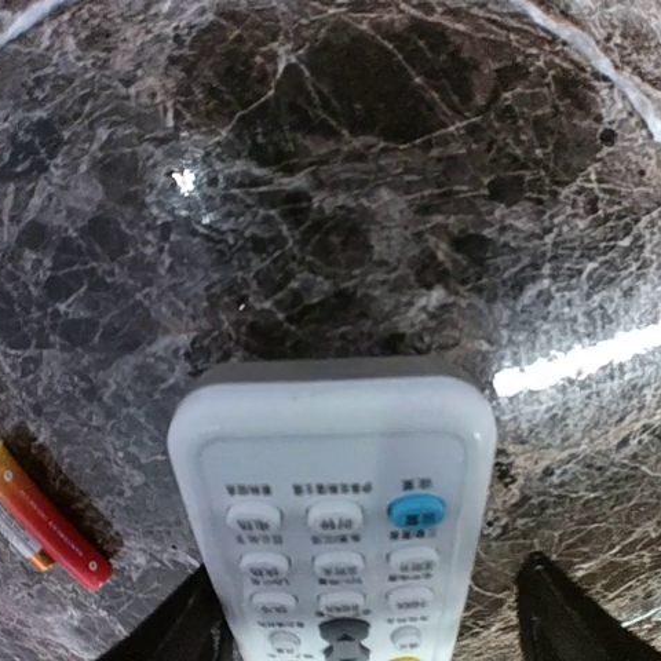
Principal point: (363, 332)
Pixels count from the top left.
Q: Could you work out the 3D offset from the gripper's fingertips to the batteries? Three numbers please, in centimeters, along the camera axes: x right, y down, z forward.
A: (-8.0, -1.1, -0.7)
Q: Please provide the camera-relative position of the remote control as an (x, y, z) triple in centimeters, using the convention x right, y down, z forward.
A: (-0.4, 2.2, 6.6)
